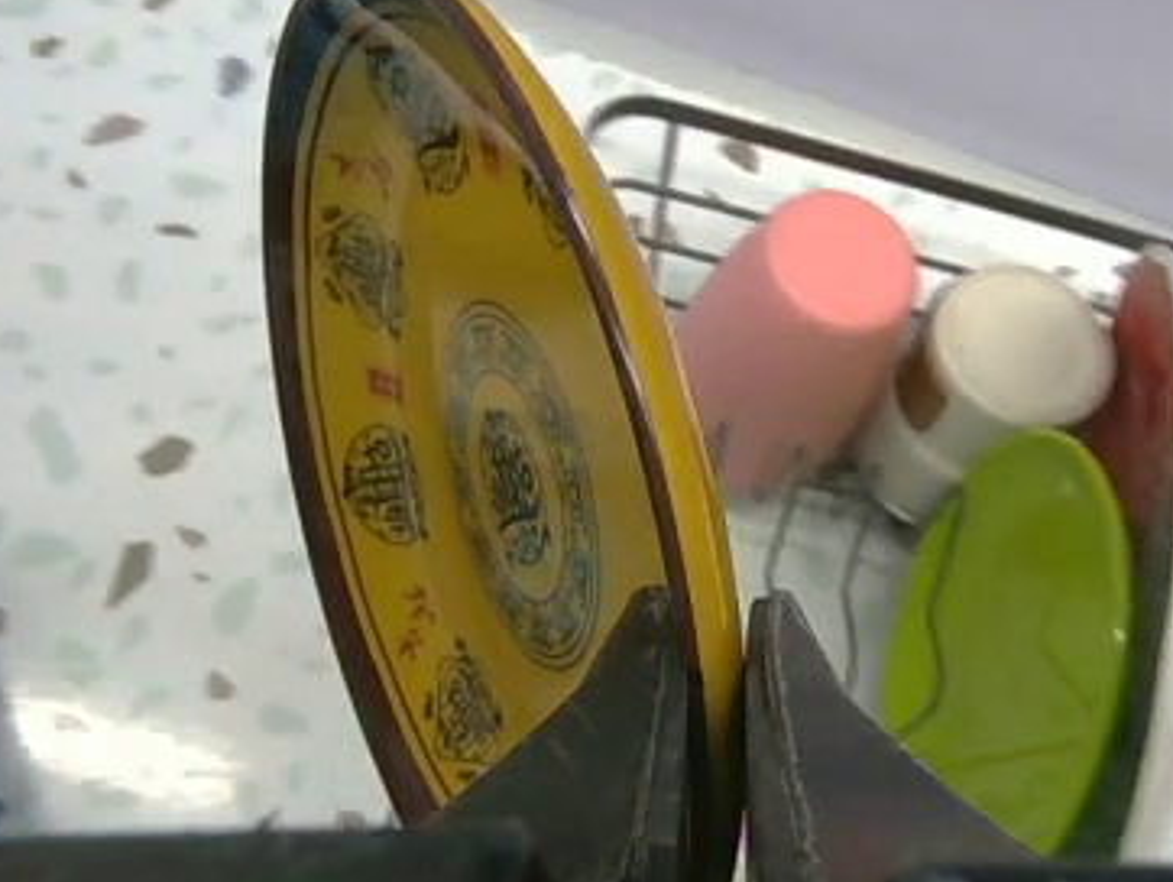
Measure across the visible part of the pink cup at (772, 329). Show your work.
Real size ≈ 7.0 cm
Opposite edges: (702, 285), (877, 395)
Apparent size = √((877 - 702)² + (395 - 285)²) = 207 px
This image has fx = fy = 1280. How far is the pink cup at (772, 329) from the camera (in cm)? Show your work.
Distance from the camera = focal length · real size / apparent size = 1280 · 7.0 / 207 = 43.3 cm
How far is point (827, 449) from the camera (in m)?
0.474
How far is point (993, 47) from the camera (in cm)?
56.1
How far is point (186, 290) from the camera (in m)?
0.494
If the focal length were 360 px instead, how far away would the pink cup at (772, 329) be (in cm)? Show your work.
Distance from the camera = focal length · real size / apparent size = 360 · 7.0 / 207 = 12.2 cm
